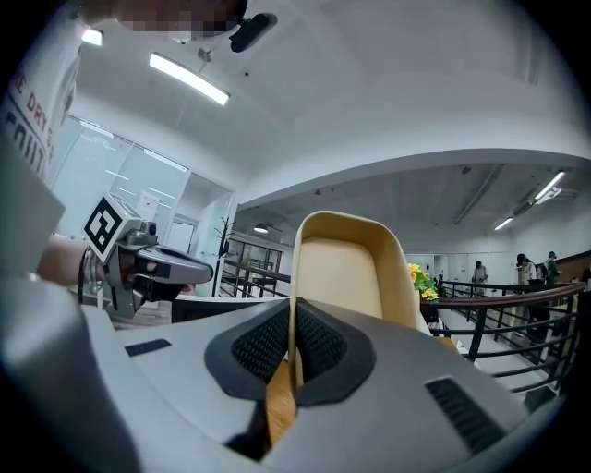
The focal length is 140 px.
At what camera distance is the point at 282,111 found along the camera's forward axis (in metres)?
1.784

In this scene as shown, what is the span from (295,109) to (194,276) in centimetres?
249.8

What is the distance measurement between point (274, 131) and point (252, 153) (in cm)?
80.6

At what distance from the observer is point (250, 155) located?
276.6cm

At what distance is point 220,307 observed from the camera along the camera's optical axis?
301 millimetres

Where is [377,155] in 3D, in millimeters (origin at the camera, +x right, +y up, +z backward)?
(780, 738, -1135)

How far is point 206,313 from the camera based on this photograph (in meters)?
0.274

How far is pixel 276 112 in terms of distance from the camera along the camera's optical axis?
71.10 inches

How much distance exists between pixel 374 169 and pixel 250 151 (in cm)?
252.0

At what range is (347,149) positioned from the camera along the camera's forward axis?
1371 millimetres

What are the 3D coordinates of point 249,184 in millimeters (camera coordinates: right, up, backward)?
(-964, 999, -2739)

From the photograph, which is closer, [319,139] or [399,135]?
[399,135]

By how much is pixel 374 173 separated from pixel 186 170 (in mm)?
3075

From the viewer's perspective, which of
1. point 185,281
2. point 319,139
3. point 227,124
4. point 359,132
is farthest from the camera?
point 227,124

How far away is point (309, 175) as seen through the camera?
1669 mm

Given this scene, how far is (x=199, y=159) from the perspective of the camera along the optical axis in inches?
88.44

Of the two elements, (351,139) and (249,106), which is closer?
(351,139)

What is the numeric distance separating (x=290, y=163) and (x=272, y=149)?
738 millimetres

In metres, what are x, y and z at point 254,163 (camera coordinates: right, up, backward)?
(-0.905, 1.482, -2.784)

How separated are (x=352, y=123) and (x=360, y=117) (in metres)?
0.124

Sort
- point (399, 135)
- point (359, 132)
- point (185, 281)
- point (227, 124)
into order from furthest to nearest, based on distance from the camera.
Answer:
point (227, 124) > point (359, 132) > point (399, 135) > point (185, 281)

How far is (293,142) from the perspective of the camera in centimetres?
200.7

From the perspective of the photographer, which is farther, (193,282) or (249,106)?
(249,106)
